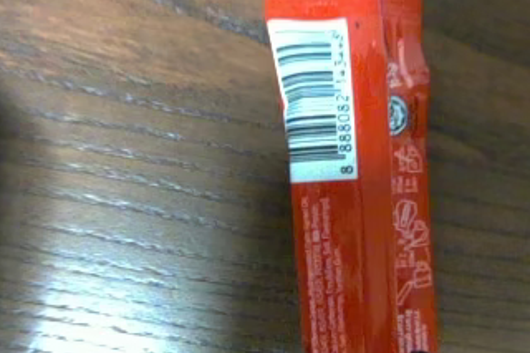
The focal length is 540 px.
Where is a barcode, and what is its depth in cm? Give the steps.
Pixel: (310, 42)
Edges: (307, 22), (320, 179)
Apparent span = sqrt((320 - 307)**2 + (179 - 22)**2) = 158 px
Physical span ~ 3.1 cm
Depth = focal length * physical span / apparent span = 540 * 3.1 / 158 = 10.6 cm
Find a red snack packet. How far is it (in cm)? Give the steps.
Pixel: (343, 25)
Edges: (297, 251), (429, 239)
Apparent span = sqrt((429 - 297)**2 + (251 - 239)**2) = 133 px
Physical span ~ 2.7 cm
Depth = focal length * physical span / apparent span = 540 * 2.7 / 133 = 11.0 cm
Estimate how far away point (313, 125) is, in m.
0.106
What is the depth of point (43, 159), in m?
0.109
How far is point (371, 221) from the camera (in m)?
0.107
